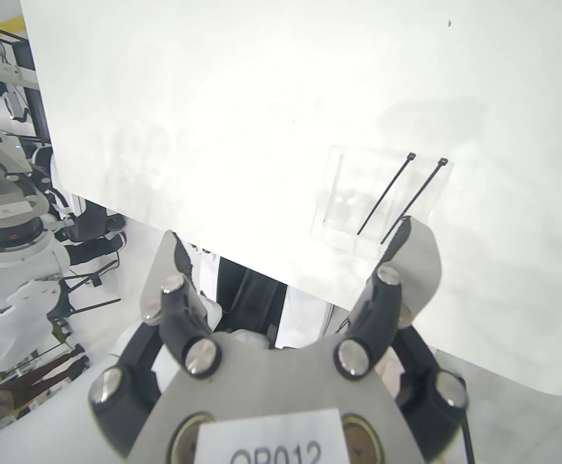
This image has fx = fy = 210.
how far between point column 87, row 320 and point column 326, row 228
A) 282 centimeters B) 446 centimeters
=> B
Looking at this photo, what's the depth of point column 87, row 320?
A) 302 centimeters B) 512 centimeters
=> A
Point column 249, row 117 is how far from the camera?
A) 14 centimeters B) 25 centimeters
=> B
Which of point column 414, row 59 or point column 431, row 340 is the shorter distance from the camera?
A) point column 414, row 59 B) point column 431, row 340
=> A
